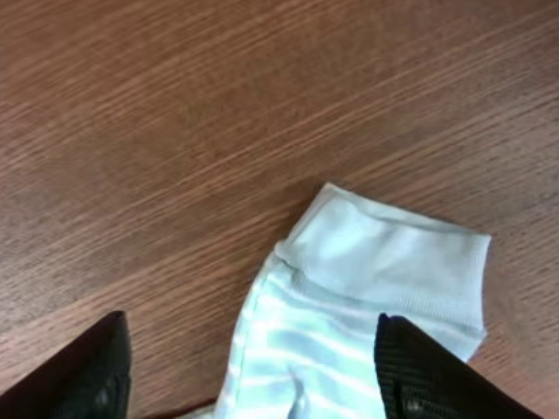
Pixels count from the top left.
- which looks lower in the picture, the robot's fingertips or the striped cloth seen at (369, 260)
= the robot's fingertips
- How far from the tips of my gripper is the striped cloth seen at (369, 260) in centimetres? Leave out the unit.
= 8.6
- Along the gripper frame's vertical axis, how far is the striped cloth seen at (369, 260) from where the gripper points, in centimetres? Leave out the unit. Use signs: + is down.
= 3.1
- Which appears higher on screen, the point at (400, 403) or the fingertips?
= the fingertips
